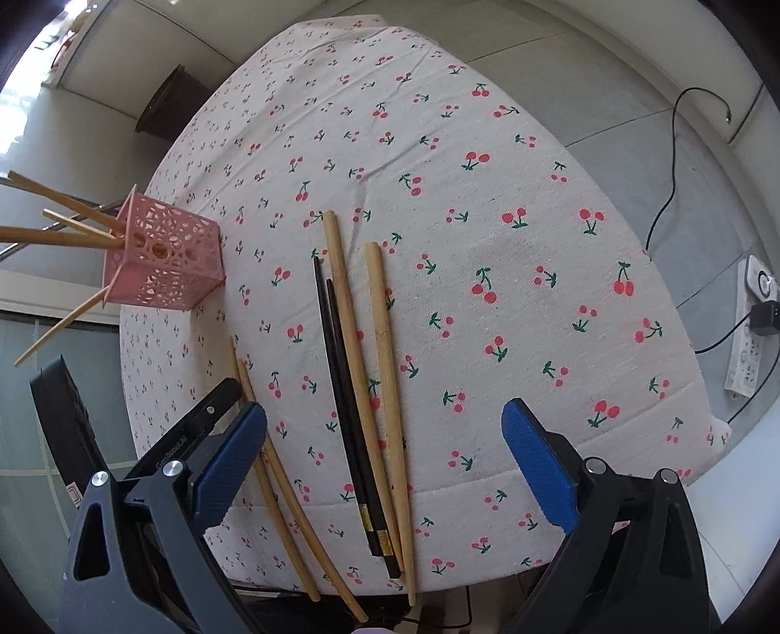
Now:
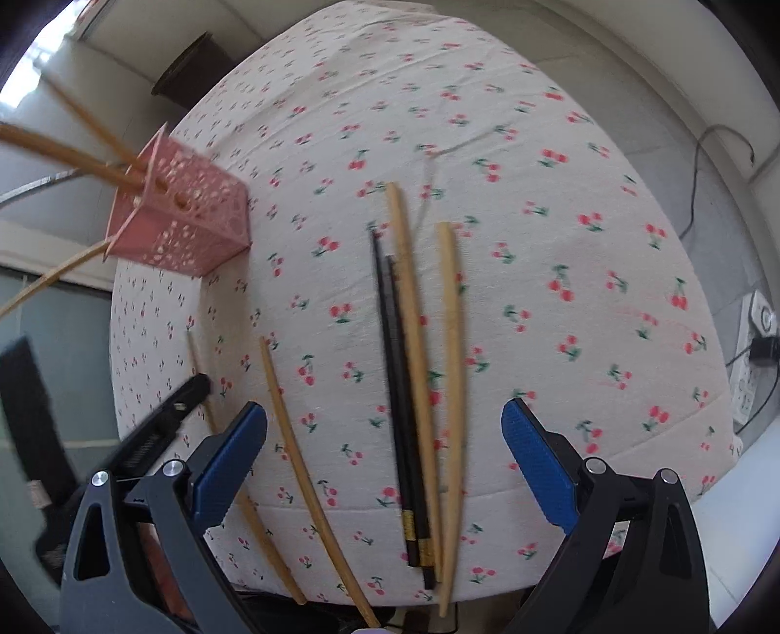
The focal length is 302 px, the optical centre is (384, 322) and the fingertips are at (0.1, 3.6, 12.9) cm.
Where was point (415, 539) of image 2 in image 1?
[373, 530]
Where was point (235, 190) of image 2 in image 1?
[208, 230]
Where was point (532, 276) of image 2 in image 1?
[455, 283]
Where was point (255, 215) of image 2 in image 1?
[226, 251]
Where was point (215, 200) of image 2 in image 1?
[189, 243]
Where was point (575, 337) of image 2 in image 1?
[502, 338]
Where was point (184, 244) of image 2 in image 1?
[169, 285]
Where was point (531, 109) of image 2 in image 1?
[455, 112]
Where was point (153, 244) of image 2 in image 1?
[142, 289]
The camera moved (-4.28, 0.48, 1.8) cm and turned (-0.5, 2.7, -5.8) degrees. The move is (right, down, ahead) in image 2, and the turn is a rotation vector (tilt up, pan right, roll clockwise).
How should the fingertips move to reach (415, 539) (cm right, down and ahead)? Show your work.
Match in image 1: (373, 530)
Lens distortion: too large to triangulate
Estimated depth ≈ 13.3 cm
Right of the camera ≈ 1.7 cm
Down from the camera ≈ 11.9 cm
Offset = (right, down, depth) - fingertips = (1.7, 11.9, 13.3) - (0.1, 3.6, 12.9) = (1.6, 8.3, 0.4) cm
Is that point where the fingertips would close? no
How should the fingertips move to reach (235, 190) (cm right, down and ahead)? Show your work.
Match in image 1: (208, 230)
Lens distortion: too large to triangulate
Estimated depth ≈ 20.8 cm
Right of the camera ≈ -12.2 cm
Down from the camera ≈ -10.9 cm
Offset = (right, down, depth) - fingertips = (-12.2, -10.9, 20.8) - (0.1, 3.6, 12.9) = (-12.3, -14.5, 7.9) cm
Is that point where the fingertips would close? no
